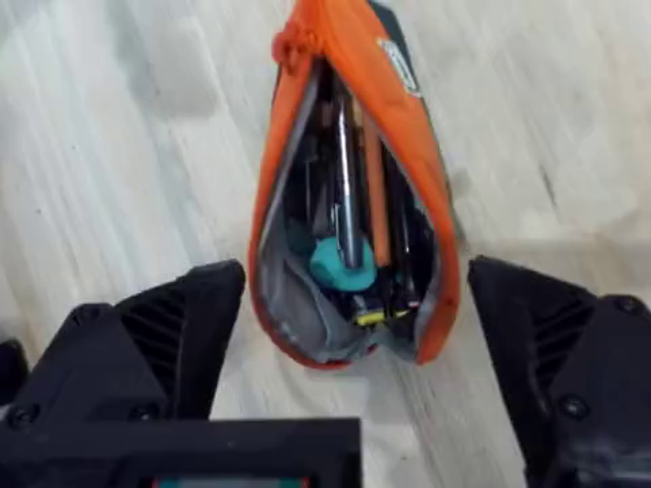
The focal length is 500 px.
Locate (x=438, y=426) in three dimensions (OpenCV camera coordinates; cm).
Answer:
(7.6, 12.2, 33.0)

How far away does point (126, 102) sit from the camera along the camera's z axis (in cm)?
37.2

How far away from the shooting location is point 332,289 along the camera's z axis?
0.314 m

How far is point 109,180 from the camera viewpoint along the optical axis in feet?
1.241

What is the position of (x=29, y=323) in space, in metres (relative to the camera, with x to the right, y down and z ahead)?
(-0.230, 0.062, 0.400)

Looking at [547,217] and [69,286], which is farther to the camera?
[69,286]

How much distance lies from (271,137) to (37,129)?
9.46 inches

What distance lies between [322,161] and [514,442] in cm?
22.1

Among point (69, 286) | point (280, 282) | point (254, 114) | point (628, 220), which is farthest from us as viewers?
point (69, 286)

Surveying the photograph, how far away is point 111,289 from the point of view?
38.3 centimetres

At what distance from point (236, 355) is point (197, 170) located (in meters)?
0.137

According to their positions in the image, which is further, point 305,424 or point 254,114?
point 254,114

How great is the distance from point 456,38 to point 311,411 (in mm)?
270

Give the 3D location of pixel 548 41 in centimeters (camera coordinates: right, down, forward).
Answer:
(14.0, -12.7, 30.1)

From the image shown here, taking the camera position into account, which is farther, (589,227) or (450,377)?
(450,377)

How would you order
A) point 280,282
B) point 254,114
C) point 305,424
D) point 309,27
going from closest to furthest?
1. point 305,424
2. point 309,27
3. point 280,282
4. point 254,114

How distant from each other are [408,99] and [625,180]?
0.487ft

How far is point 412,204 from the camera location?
0.960 ft

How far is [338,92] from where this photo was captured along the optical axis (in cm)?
29.4

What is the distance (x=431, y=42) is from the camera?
31.8cm

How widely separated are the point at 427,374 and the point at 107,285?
0.803 ft

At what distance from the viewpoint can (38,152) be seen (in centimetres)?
39.1

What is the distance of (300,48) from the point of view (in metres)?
0.241
